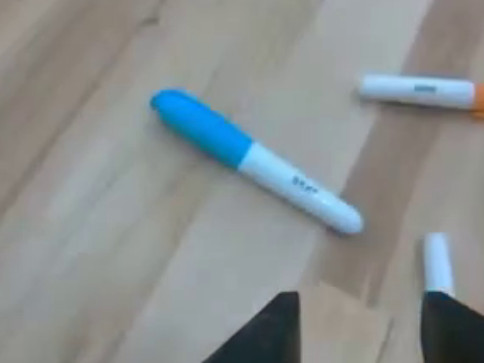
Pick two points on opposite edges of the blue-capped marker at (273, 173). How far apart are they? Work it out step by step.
Physical span ≈ 8.8 cm
Edge pixels: (156, 95), (359, 231)
Span in the image = sqrt((359 - 156)^2 + (231 - 95)^2) = 244 px
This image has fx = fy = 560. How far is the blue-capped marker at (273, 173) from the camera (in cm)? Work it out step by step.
Depth = focal length * physical span / span in the image = 560 * 8.8 / 244 = 20.2 cm
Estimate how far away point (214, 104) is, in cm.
21.1
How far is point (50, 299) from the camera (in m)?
0.174
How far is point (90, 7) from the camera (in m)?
0.208
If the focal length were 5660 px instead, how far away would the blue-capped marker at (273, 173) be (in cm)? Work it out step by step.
Depth = focal length * physical span / span in the image = 5660 * 8.8 / 244 = 204.1 cm
